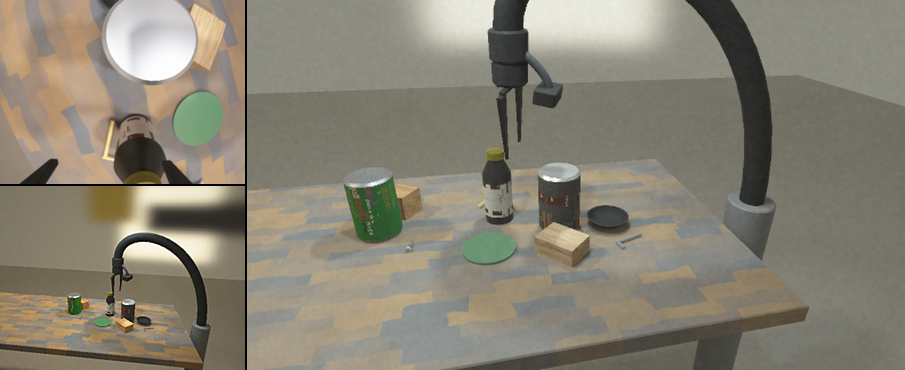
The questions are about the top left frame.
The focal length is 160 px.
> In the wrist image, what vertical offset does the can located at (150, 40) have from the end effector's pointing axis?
85 mm up in the tool frame.
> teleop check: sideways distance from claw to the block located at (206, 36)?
Roughly 119 mm right for the block located at (206, 36).
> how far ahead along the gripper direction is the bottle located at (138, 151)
Estimated 25 mm.
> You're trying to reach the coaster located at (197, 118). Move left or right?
My answer: right.
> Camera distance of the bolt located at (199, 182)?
Close to 241 mm.
